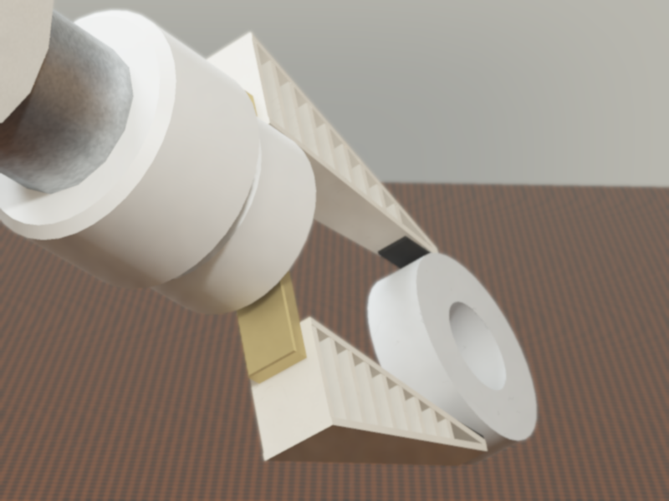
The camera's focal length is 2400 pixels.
1. How much farther from the camera is the spot at (652, 296) than the spot at (403, 419)?
(A) 1.74 m
(B) 3.16 m
B
2. please estimate depth for the spot at (461, 495)
(A) 11.34 m
(B) 2.98 m
(C) 5.81 m
B
3. When you look at this photo, can you tell me which of the two, the spot at (534, 488) or the spot at (321, 144), is positioned farther away from the camera that took it?
(A) the spot at (321, 144)
(B) the spot at (534, 488)
B
4. Would you say the spot at (185, 451) lies more than 7 m from where the camera is?
(A) Yes
(B) No
B
5. Range to the spot at (329, 399)?
(A) 0.29 m
(B) 0.67 m
(C) 0.44 m
B
